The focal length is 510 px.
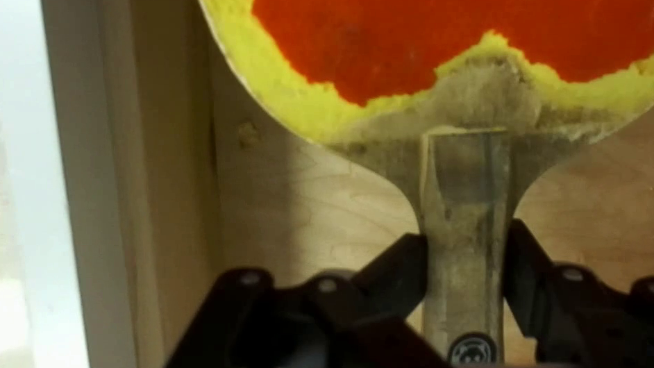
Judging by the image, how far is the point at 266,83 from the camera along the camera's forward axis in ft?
0.438

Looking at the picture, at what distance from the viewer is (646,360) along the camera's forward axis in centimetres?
8.5

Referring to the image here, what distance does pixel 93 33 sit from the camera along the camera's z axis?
16.5cm

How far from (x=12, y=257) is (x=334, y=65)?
27.0 cm

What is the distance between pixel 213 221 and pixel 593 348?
0.736ft

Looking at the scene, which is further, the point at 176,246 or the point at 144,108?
the point at 176,246

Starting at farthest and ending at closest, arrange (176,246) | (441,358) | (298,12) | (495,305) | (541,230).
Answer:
1. (541,230)
2. (176,246)
3. (495,305)
4. (298,12)
5. (441,358)

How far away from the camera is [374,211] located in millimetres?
289

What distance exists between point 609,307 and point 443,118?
0.198 ft

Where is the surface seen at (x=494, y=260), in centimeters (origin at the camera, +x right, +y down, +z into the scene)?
(4.8, 2.2, 14.2)

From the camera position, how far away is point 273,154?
28.5 centimetres

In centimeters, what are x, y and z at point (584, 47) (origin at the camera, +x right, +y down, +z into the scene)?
(6.4, -3.4, 12.4)

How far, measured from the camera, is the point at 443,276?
0.144 metres

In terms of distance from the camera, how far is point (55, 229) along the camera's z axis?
16.1 cm

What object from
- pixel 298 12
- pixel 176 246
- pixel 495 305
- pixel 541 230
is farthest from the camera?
pixel 541 230

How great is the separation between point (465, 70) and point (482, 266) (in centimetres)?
5.5

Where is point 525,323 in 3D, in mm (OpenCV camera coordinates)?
(55, 39, 137)

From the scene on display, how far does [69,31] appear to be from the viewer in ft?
0.513

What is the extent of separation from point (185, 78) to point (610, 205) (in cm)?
23.9

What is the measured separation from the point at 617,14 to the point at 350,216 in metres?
0.189

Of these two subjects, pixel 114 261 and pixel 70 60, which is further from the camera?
pixel 114 261

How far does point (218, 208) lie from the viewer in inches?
11.48

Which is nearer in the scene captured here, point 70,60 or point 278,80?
point 278,80
